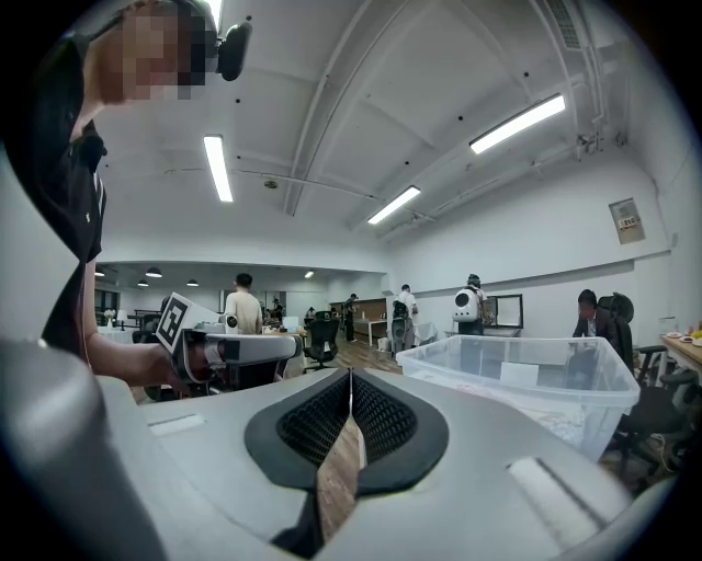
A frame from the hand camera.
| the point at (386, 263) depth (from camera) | 4.8 meters |
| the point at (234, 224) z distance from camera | 3.0 meters |
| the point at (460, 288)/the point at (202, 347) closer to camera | the point at (202, 347) |
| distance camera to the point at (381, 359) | 3.4 meters |
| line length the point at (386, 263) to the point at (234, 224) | 4.0 meters |
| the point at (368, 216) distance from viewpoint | 3.6 meters |
